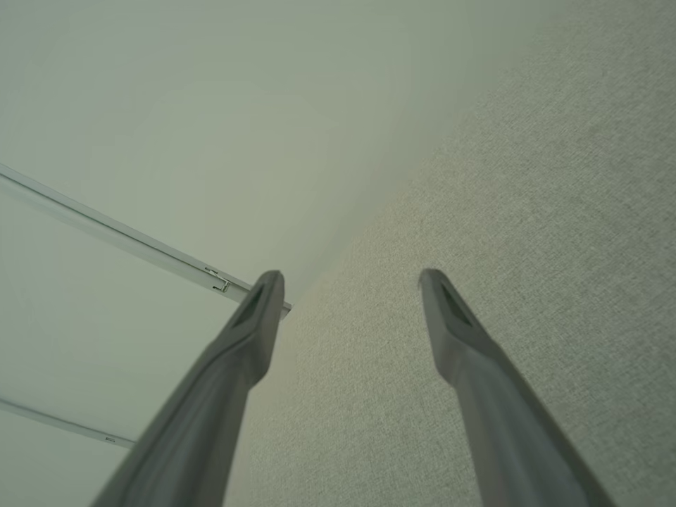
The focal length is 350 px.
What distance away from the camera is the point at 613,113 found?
20.6cm

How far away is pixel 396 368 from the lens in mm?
254

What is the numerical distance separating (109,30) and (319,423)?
0.687 meters

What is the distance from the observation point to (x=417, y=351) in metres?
0.244

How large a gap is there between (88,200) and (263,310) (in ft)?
2.702

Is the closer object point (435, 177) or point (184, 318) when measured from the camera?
point (435, 177)

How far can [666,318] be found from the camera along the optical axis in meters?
0.137

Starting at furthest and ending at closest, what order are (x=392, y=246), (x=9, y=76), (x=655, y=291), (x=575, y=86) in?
(x=9, y=76)
(x=392, y=246)
(x=575, y=86)
(x=655, y=291)

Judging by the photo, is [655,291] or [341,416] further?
[341,416]

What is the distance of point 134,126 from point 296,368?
56.8 cm

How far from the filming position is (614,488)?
13.0cm

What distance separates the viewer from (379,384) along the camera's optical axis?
0.260 m

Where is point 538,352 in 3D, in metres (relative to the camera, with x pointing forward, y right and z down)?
(0.175, 0.102, 0.051)

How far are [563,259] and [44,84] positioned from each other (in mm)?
827

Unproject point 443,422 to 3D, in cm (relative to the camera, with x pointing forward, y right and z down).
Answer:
(20.2, 6.2, 9.9)

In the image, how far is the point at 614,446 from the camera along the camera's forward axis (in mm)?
135

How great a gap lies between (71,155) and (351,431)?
2.467ft

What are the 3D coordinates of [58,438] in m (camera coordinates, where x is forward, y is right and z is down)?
(1.064, -0.882, 0.585)

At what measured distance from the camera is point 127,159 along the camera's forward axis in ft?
2.254

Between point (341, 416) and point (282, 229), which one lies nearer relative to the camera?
point (341, 416)

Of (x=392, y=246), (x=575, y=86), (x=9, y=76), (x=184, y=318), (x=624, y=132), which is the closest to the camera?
(x=624, y=132)

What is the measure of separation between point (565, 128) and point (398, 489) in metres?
0.260

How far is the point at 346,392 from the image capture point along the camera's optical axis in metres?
0.288
